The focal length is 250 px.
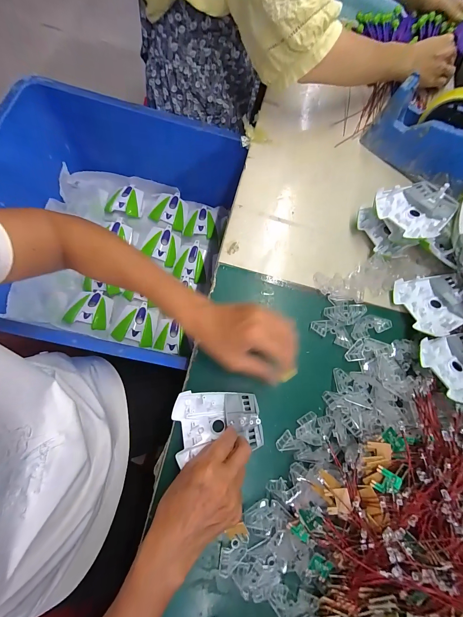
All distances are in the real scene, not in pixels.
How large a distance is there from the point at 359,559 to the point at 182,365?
0.307m

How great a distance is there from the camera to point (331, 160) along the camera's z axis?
1.553 ft

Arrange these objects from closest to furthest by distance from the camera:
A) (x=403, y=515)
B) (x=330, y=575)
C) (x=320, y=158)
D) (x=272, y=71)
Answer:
(x=403, y=515) < (x=330, y=575) < (x=272, y=71) < (x=320, y=158)

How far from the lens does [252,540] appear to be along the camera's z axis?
30.2cm

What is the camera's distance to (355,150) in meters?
0.481

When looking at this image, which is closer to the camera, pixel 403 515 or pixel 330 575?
pixel 403 515

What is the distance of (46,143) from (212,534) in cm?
79.6

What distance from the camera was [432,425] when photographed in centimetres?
29.0

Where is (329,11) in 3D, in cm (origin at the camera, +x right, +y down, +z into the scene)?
(13.3, -39.8, 34.6)

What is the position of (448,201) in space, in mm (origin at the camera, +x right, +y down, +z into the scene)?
(332, -163, 383)

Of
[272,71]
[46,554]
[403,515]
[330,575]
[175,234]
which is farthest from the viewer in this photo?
[175,234]

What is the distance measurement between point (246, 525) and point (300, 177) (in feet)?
1.754

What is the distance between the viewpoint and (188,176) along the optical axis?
664 mm

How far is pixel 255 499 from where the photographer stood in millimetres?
316

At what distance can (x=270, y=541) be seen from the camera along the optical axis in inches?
11.77

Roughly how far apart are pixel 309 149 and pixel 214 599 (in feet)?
2.246

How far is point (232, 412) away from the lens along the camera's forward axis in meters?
0.336

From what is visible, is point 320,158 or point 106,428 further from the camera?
point 320,158

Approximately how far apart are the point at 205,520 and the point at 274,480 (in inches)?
4.76

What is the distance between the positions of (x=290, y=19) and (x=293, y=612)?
2.452ft

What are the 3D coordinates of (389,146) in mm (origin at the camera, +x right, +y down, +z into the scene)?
(283, -288, 451)

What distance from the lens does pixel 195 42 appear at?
493mm
